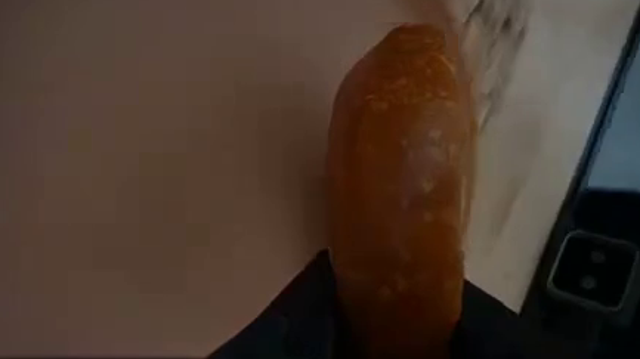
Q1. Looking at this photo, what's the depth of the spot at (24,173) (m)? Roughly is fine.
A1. 0.11 meters

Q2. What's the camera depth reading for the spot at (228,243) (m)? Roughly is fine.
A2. 0.14 meters

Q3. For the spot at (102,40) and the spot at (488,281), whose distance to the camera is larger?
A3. The spot at (488,281)

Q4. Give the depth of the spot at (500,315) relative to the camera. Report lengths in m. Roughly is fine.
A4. 0.07 meters

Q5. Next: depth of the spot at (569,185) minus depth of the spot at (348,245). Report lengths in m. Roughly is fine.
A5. 0.25 meters

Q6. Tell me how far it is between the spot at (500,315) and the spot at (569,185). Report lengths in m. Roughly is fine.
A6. 0.29 meters

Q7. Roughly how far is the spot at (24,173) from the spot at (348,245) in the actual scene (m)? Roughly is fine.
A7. 0.08 meters

